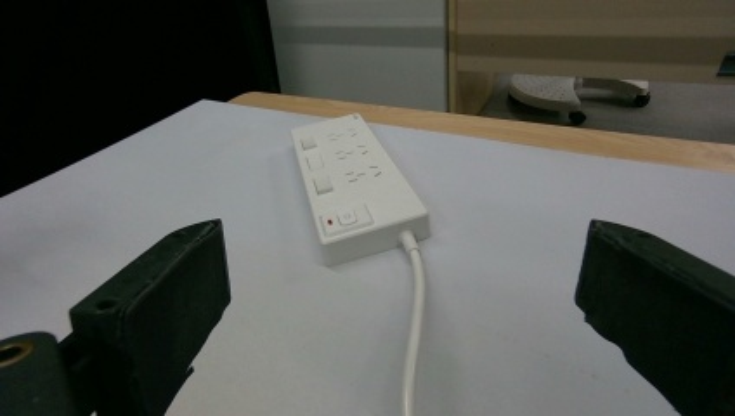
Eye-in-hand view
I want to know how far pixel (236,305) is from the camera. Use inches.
10.6 in
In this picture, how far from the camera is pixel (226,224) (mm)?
352 mm
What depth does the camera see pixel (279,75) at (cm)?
187.7 cm
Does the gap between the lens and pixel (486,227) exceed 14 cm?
yes
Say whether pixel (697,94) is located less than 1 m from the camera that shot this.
no
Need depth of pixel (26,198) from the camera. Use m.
0.445 m
